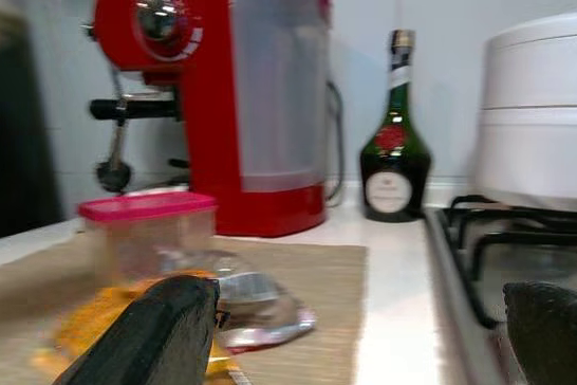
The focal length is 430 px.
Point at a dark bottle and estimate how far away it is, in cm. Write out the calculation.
Position in the image: (396, 159)
Edge pixels: (396, 31), (396, 221)
Apparent span = 221 - 31 = 190 px
Physical span: about 22.9 cm
Depth = focal length * physical span / apparent span = 430 * 22.9 / 190 = 51.8 cm
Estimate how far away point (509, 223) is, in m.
0.434
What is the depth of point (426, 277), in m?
0.352
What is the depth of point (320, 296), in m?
0.306
